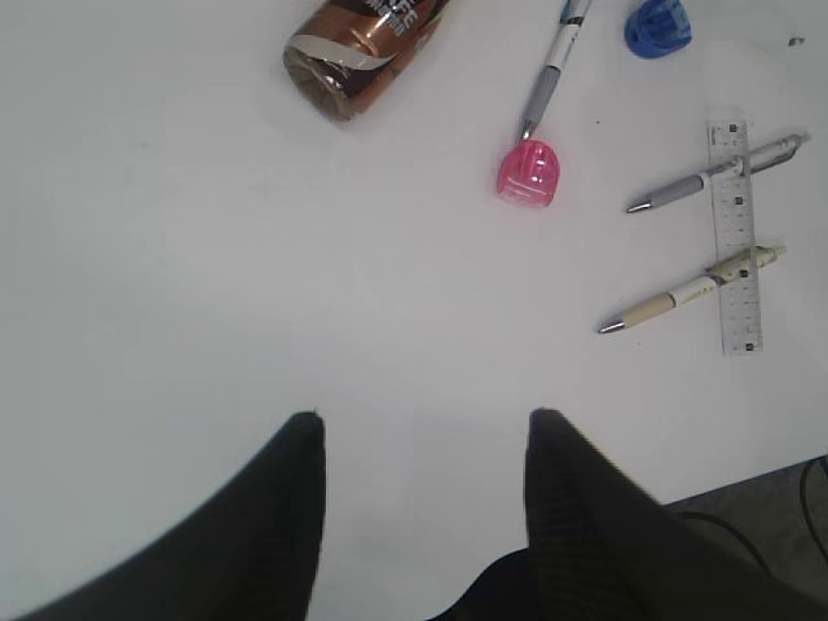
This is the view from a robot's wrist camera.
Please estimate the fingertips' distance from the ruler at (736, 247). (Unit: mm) 397
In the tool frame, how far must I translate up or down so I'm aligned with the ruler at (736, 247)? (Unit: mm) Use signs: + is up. -60
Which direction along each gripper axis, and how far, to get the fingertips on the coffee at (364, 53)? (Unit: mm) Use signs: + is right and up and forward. -32, 68, 274
